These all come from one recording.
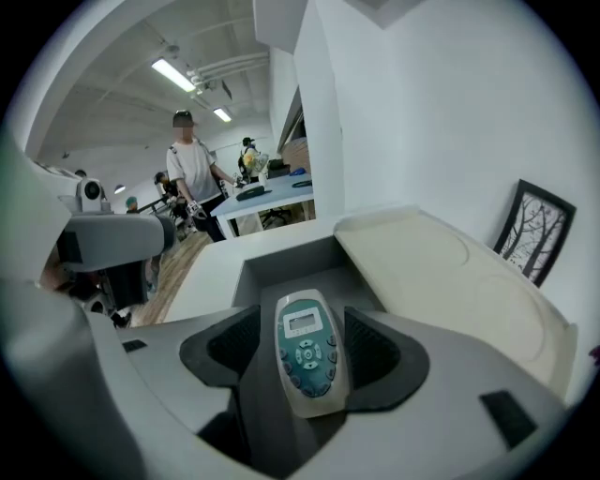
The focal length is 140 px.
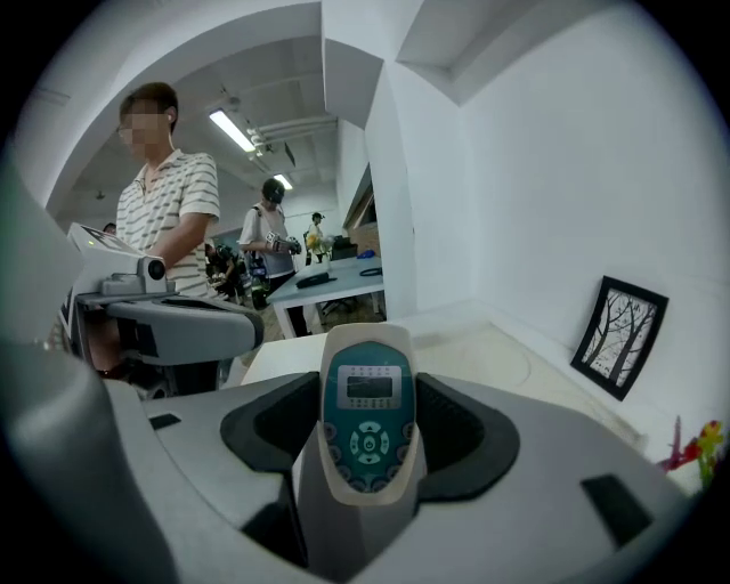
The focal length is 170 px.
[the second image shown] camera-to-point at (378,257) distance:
67.1 inches
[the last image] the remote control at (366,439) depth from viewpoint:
3.3 inches
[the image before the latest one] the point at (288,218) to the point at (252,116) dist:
160.5 inches
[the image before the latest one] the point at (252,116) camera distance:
146.2 inches
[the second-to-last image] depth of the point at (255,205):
30.8 inches
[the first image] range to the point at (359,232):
6.1 inches
